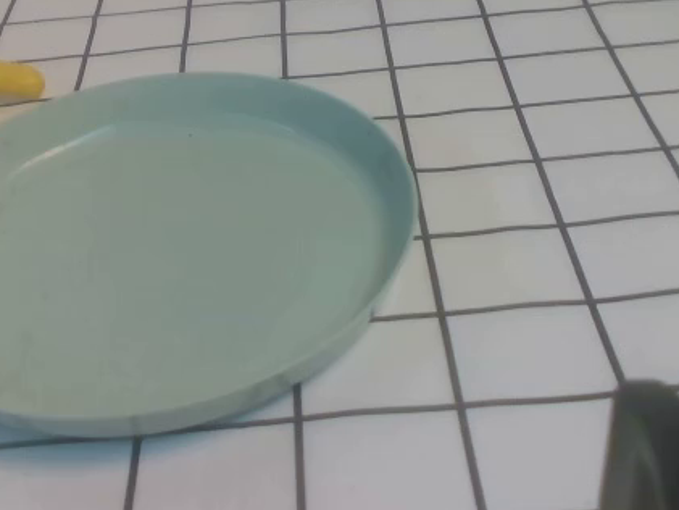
> How much distance separates the camera from the green-blue plate at (139, 244) (centimetres)? Just the number.
36.1
> Find out if the spot at (492, 102) is farther than 60 centimetres from the camera
Yes or no?
No
> How far is the spot at (562, 96) from the green-blue plate at (139, 244) (centimetres)? Just the number.
18.9
> From the camera's point of view, is the spot at (562, 96) or the spot at (415, 302) farther away?
spot at (562, 96)
> whether the spot at (218, 131) is farther from the viewer than the spot at (310, 280)
Yes or no?
Yes
